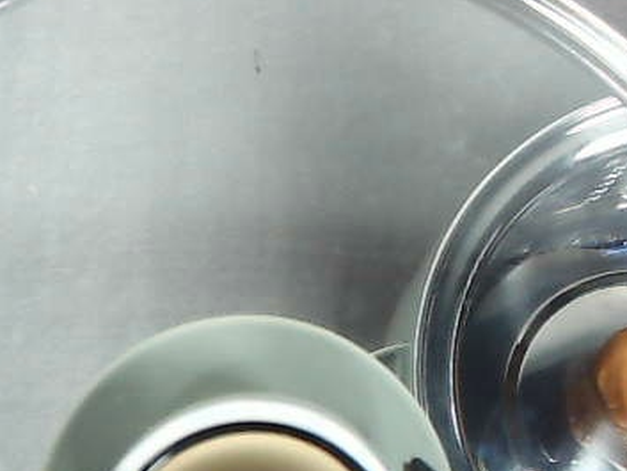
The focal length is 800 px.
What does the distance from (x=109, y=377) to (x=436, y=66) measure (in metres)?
0.421

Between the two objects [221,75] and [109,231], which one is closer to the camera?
[109,231]

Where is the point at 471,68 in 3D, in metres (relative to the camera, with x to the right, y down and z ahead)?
(0.094, -0.100, 0.502)

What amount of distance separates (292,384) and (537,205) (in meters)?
0.268

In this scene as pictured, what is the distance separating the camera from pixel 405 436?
11.9 centimetres

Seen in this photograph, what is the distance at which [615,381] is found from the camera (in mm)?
377

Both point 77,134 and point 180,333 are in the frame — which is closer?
point 180,333

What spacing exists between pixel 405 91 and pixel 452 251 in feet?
0.671

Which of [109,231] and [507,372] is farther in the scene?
[109,231]

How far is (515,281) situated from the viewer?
1.273 ft

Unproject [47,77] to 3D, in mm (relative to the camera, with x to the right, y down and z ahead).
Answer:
(-169, -100, 513)

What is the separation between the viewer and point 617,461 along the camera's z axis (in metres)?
0.368

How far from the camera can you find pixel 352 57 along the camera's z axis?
508mm

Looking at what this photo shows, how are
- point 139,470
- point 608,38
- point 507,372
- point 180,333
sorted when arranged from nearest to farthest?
point 139,470 → point 180,333 → point 608,38 → point 507,372

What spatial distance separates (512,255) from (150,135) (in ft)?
0.786

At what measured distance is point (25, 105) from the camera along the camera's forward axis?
0.507 meters

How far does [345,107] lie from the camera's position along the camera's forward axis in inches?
19.58

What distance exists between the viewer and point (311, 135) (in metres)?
0.492

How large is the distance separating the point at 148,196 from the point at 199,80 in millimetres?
82

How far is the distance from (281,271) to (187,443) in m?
0.375

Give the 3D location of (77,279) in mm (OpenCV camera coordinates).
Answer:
(-139, 26, 467)

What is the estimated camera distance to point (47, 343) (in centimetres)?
45.4

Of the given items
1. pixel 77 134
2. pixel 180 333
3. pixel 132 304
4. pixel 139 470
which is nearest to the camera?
pixel 139 470
